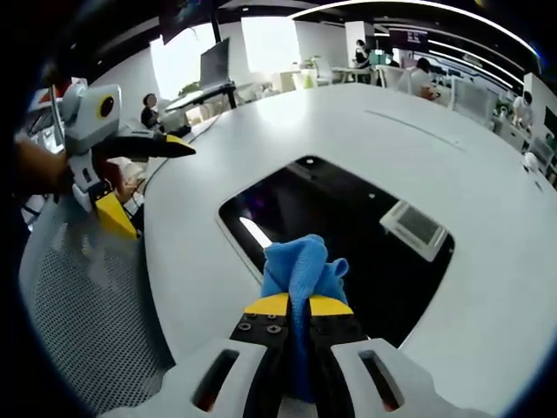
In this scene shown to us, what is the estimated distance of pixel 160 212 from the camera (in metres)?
0.234

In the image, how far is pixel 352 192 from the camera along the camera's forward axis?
197 mm

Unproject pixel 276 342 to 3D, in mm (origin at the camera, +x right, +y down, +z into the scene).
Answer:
(-6, 52, 60)

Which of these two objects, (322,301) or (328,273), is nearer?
(322,301)

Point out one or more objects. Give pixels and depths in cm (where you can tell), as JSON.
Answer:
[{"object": "crumpled blue microfibre cloth", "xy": [300, 268], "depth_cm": 11.2}, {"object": "dark rectangular mirror", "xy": [348, 226]}]

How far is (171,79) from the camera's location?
103.19 inches

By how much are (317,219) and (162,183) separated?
312mm

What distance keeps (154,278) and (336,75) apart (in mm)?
4000

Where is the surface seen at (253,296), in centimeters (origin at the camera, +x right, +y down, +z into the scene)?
(-3.0, 6.8, 13.7)

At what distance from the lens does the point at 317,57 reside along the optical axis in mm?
2778

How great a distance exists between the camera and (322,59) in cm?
259.5

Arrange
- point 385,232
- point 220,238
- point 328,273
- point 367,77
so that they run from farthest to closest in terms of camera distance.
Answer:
point 367,77
point 220,238
point 385,232
point 328,273

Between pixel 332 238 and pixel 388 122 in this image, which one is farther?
pixel 388 122

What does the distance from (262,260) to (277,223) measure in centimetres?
4.3

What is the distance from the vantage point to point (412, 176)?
0.212 m

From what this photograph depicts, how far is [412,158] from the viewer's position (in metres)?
0.243

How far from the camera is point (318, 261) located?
115mm

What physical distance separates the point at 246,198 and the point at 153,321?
0.585 feet
